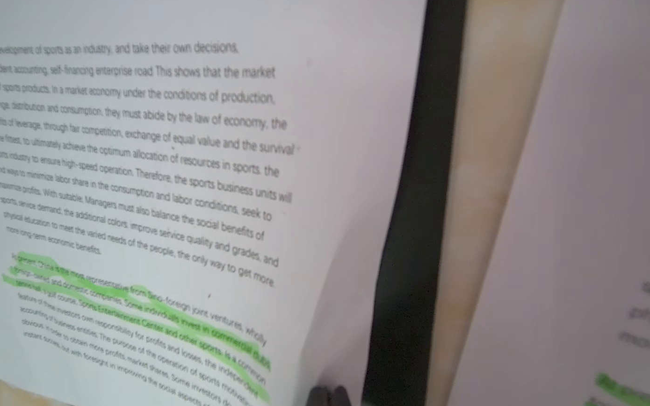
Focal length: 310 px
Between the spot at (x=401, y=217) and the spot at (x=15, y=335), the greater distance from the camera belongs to the spot at (x=15, y=335).
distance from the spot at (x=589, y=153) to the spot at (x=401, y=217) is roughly 0.044 m
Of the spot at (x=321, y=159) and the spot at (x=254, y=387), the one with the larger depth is the spot at (x=254, y=387).
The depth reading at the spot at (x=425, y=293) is 0.088 m.
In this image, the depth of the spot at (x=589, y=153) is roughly 0.072 m.
